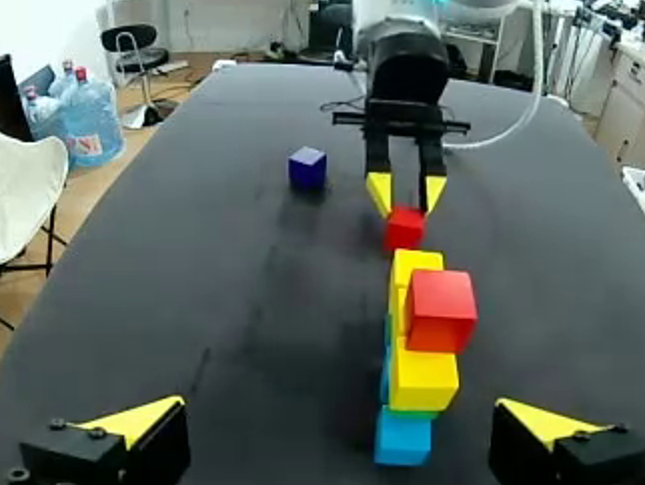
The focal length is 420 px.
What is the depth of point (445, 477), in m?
0.241
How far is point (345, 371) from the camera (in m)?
0.300
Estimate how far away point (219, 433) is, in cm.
25.7
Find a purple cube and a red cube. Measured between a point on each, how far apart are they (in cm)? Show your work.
Purple cube: pixel (307, 163), depth ≈ 43.9 cm
Red cube: pixel (441, 317), depth ≈ 19.2 cm
Offset across the image ≈ 14.8 cm
Depth offset = 43.9 - 19.2 = 24.7 cm
Distance = sqrt(offset across the image^2 + depth offset^2) = sqrt(14.8^2 + 24.7^2) = 28.8 cm
